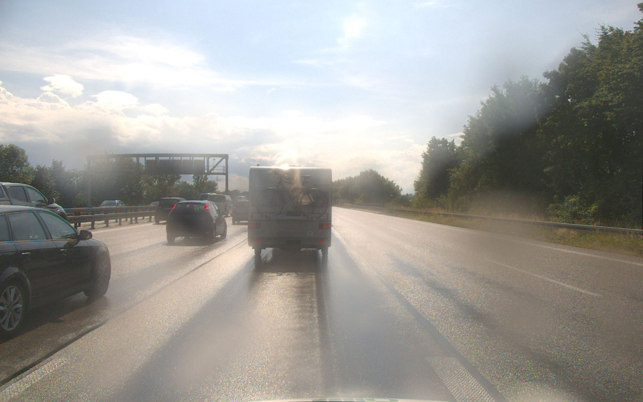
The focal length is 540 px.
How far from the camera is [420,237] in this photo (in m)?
23.7

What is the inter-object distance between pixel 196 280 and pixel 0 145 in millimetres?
71569

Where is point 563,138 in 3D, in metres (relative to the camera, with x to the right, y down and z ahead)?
(11.91, -2.84, 27.21)

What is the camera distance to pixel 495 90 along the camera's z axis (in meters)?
39.4

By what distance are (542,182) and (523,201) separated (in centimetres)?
171

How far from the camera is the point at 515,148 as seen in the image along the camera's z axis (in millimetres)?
37245

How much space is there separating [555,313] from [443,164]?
182ft

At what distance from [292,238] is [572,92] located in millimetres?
18822

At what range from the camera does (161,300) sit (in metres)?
8.30

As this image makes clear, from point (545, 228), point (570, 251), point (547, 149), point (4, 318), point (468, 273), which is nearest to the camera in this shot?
point (4, 318)

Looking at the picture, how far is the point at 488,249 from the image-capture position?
1819cm

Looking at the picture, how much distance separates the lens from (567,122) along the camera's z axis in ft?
89.1

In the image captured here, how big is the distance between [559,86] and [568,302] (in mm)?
21523

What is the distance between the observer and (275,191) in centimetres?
1341

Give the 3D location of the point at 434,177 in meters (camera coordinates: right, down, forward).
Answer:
(12.31, -2.24, 62.01)

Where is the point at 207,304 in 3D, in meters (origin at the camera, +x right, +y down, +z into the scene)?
(-1.79, 1.52, 8.10)

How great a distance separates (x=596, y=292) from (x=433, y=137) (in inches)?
2205

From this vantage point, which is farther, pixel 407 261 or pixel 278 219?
pixel 407 261

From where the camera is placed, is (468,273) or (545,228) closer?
(468,273)

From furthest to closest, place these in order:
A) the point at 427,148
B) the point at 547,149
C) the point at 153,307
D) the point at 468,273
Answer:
1. the point at 427,148
2. the point at 547,149
3. the point at 468,273
4. the point at 153,307

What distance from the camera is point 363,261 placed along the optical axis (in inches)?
554

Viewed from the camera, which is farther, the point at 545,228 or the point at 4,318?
the point at 545,228

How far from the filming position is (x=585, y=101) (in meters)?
24.8
